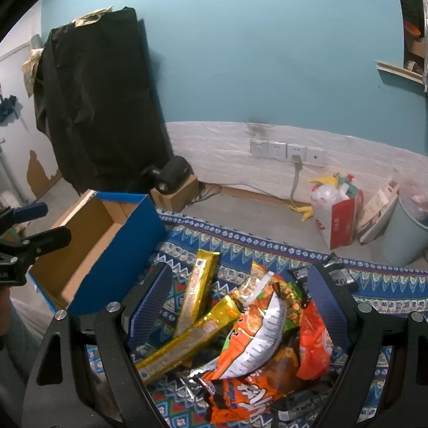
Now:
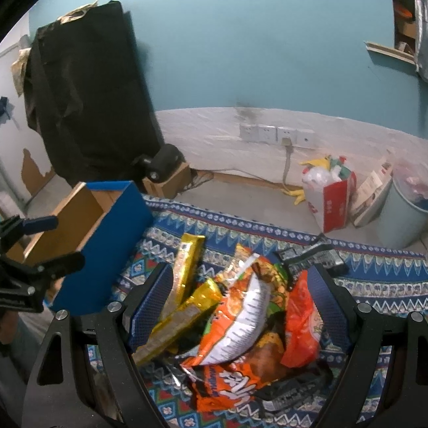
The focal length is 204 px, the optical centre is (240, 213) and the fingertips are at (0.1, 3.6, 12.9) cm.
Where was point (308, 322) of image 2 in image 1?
[321, 337]
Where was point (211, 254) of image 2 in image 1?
[225, 271]
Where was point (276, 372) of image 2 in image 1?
[291, 385]
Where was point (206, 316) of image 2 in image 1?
[222, 332]
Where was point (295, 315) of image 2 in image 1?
[309, 330]
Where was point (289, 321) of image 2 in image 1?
[302, 336]
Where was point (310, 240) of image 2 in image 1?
[322, 259]
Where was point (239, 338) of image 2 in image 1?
[258, 353]
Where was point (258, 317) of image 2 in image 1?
[276, 334]
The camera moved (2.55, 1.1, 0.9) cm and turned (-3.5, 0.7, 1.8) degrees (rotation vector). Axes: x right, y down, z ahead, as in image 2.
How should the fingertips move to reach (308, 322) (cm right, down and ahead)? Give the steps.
In image 1: (321, 337)
Lens distortion: too large to triangulate
Depth by eye ≈ 23.7 cm
Right of the camera ≈ 9.2 cm
Down from the camera ≈ 14.8 cm
Offset = (right, down, depth) - fingertips = (9.2, 14.8, 23.7) - (0.1, 3.6, 12.9) = (9.1, 11.2, 10.8) cm
Between the fingers? no
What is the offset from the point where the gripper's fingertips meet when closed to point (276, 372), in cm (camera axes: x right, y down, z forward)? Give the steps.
In image 1: (291, 385)
Lens distortion: too large to triangulate
Depth by eye ≈ 18.7 cm
Right of the camera ≈ 4.3 cm
Down from the camera ≈ 19.2 cm
Offset = (right, down, depth) - fingertips = (4.3, 19.2, 18.7) - (0.1, 3.6, 12.9) = (4.2, 15.6, 5.8) cm
Between the fingers? no
